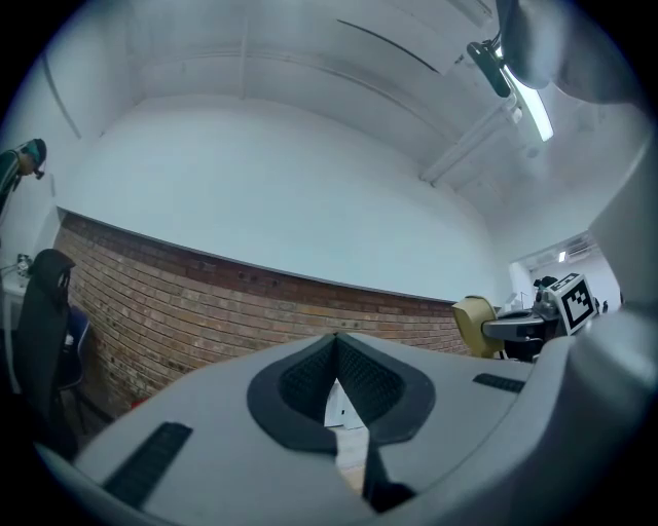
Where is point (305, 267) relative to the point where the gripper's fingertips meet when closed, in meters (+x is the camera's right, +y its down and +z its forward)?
(-0.142, -0.015, 0.699)

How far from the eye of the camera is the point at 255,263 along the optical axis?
728 mm

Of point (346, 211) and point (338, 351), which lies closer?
point (338, 351)

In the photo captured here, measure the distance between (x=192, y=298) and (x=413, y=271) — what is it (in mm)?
1438

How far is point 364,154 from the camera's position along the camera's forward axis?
1316 millimetres

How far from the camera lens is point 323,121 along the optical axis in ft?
4.267

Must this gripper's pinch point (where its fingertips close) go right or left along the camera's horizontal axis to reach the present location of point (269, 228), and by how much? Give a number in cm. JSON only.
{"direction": "left", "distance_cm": 34.2}

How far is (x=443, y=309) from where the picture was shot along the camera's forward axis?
1.268 metres

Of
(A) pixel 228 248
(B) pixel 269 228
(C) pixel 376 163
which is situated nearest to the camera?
(A) pixel 228 248

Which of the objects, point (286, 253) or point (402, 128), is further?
point (402, 128)

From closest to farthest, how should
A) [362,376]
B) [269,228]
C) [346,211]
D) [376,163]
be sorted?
[362,376] → [269,228] → [346,211] → [376,163]

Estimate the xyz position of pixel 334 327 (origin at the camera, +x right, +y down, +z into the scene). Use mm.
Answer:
(21, 408, 902)

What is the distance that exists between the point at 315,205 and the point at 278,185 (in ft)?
0.897

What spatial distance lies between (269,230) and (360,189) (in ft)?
2.474

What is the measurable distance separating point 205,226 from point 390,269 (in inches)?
44.59

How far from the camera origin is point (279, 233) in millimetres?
814

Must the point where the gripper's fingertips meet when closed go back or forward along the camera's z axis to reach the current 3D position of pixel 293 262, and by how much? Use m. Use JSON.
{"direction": "forward", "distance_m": 0.684}

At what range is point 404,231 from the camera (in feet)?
3.805

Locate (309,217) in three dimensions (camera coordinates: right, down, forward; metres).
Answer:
(-0.128, -0.260, 0.908)

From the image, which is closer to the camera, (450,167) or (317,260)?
(317,260)

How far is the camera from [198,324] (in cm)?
65.6

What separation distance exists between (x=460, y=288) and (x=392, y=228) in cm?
94.6

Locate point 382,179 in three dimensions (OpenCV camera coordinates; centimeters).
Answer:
(46.9, -73.9, 128.0)

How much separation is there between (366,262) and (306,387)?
2.977 ft

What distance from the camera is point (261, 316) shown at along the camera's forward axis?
30.96 inches

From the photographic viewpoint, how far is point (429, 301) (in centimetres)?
122.5

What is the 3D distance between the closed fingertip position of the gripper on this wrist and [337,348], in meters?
0.014
